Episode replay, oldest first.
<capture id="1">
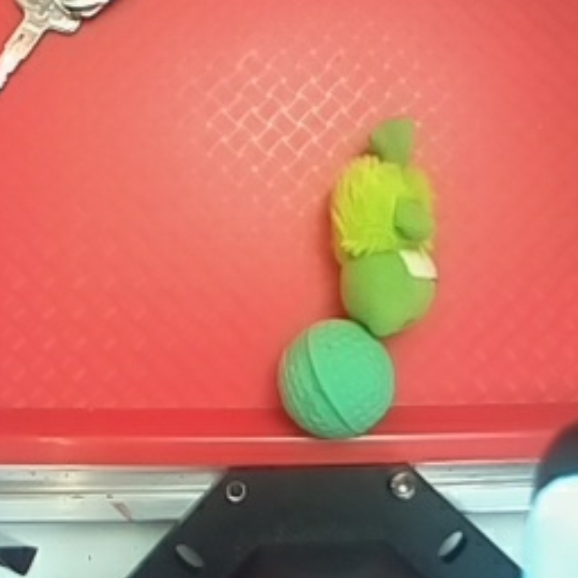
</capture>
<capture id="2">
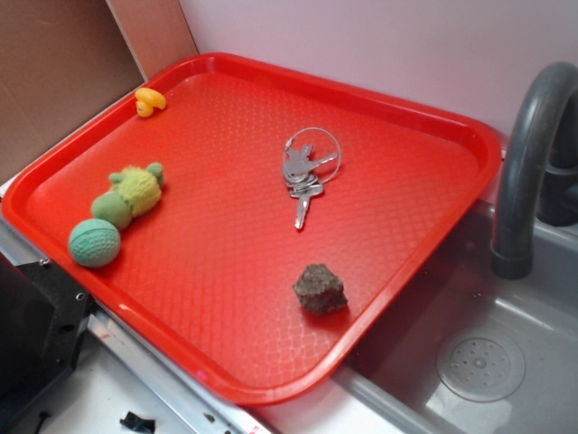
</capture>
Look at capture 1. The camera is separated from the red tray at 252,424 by 0.263 m.
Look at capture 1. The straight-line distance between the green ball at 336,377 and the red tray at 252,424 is 0.039 m.
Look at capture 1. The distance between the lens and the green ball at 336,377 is 0.245 m.
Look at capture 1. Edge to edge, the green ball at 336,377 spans 0.038 m.
